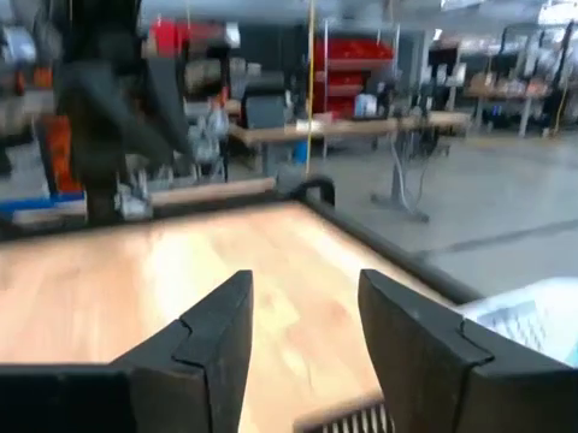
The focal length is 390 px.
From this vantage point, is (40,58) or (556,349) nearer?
(40,58)

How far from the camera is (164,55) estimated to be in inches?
10.05

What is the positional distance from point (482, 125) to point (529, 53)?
103.2cm

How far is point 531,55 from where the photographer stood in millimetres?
5280

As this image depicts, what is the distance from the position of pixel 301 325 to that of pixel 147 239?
33.0cm

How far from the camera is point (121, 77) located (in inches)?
10.01

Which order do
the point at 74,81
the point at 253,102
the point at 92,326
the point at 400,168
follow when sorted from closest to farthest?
the point at 74,81, the point at 92,326, the point at 253,102, the point at 400,168

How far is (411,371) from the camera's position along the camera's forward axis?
76mm

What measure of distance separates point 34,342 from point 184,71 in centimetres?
30.8

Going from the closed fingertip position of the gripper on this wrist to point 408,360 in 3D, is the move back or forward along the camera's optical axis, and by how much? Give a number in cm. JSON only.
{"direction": "back", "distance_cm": 3.2}

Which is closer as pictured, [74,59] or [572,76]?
[74,59]

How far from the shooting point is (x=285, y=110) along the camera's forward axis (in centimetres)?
236.8

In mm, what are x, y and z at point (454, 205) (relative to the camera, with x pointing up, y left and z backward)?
(96, -1399, -3384)

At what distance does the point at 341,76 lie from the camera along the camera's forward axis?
5.075 meters

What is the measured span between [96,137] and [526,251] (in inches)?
110.50

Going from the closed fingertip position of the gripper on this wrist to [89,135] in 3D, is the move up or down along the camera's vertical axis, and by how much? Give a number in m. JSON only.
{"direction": "up", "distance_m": 0.073}

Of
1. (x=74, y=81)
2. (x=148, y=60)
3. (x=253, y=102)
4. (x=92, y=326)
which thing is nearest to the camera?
(x=74, y=81)

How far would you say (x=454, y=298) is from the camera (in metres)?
0.435

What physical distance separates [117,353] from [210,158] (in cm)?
201.8

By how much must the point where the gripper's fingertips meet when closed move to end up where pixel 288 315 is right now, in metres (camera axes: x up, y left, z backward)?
(-0.089, 0.006, -0.312)

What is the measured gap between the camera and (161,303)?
1.455ft

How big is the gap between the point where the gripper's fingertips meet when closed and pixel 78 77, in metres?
0.199

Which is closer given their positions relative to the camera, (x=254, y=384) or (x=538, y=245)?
(x=254, y=384)

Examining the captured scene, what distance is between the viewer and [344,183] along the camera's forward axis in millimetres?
4077

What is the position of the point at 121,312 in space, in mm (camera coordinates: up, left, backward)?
(-108, 189, -425)

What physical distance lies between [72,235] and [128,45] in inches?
18.94

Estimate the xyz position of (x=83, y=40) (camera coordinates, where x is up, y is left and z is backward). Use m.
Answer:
(0.114, 0.133, -0.242)
